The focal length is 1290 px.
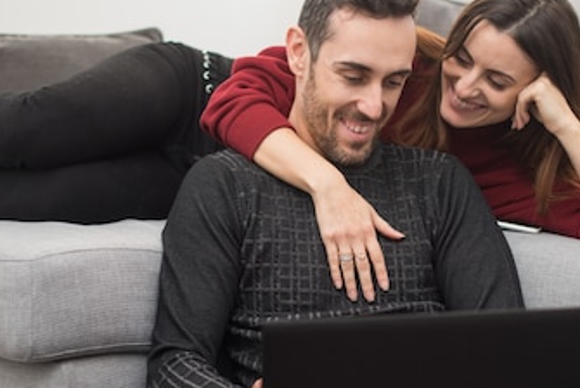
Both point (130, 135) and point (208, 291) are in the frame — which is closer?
point (208, 291)

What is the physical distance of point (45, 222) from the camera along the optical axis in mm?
2069

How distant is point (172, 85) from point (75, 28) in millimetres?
1493

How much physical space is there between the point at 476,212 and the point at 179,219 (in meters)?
0.44

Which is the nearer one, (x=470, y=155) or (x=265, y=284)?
(x=265, y=284)

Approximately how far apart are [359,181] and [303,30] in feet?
0.77

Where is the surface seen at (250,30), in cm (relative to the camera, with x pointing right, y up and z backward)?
(-13, 52, -409)

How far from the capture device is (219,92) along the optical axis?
2.07 meters

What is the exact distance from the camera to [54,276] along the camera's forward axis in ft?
6.05

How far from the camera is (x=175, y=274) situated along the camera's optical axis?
69.9 inches

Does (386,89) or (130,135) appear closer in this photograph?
(386,89)

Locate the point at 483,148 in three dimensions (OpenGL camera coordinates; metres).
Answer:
(0.33, 0.08, -2.17)

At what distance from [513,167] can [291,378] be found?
3.33 feet

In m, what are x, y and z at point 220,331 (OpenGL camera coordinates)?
(-0.09, -0.19, -1.75)

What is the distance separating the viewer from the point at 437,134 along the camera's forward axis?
2110 millimetres

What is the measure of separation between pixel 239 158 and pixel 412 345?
2.34ft

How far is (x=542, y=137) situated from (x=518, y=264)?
0.23 metres

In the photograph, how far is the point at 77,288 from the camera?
1.87 metres

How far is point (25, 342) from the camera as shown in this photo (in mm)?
1817

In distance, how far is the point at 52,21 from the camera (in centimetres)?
358

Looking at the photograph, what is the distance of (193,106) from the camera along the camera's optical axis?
7.43ft
